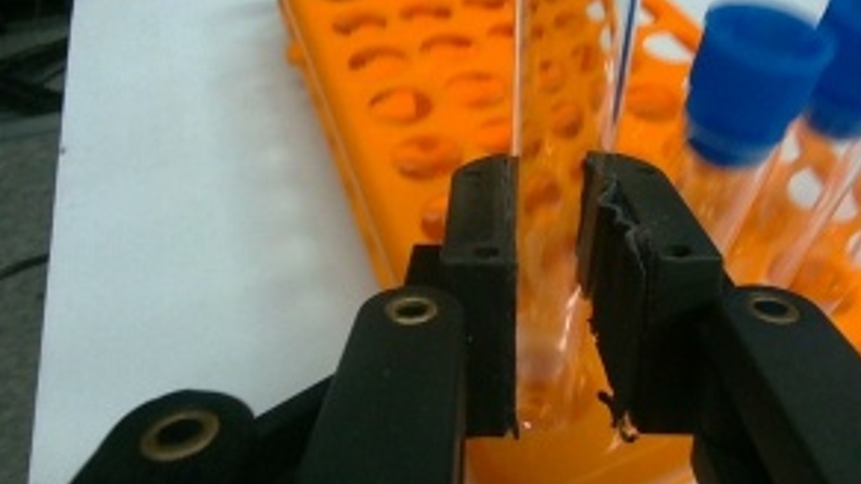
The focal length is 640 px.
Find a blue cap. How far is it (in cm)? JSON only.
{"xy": [765, 54], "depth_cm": 7.9}
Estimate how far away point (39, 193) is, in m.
1.041
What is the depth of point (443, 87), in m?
0.186
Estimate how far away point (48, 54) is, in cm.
122.6
